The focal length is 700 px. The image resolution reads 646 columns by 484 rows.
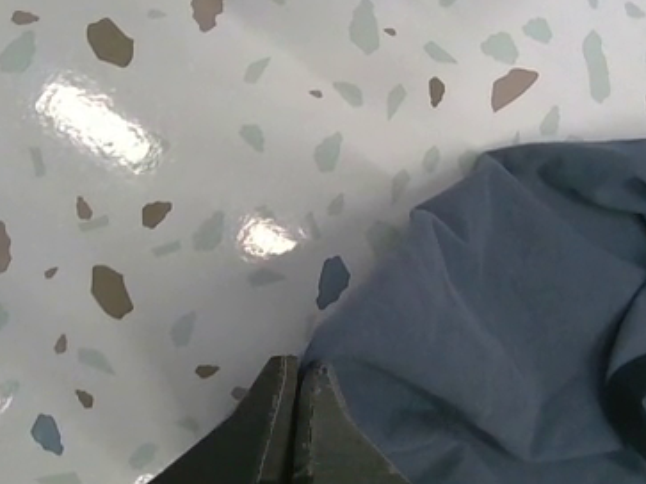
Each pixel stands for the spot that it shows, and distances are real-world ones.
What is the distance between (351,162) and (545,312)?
0.344 ft

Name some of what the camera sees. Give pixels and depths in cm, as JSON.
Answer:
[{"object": "cloth", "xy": [559, 308], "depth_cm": 29.6}]

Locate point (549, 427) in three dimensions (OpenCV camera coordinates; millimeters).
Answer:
(97, 80, 292)

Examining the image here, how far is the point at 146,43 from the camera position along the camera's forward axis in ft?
0.86

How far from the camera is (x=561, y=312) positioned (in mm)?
296

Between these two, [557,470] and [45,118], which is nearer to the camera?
[45,118]

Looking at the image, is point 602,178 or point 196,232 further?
point 602,178

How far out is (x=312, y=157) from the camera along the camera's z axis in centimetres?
27.8

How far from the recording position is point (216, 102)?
26.8 centimetres

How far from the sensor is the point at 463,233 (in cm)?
27.8

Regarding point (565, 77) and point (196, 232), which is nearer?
point (196, 232)

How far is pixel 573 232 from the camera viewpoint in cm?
29.4

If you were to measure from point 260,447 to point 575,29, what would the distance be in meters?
0.28

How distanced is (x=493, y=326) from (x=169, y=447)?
0.449ft

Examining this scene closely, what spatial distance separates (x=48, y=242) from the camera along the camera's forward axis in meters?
0.25

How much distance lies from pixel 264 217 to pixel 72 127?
0.08 m

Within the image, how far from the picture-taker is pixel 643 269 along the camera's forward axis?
30.5cm

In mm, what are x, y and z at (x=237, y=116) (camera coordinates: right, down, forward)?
(-33, -48, 270)
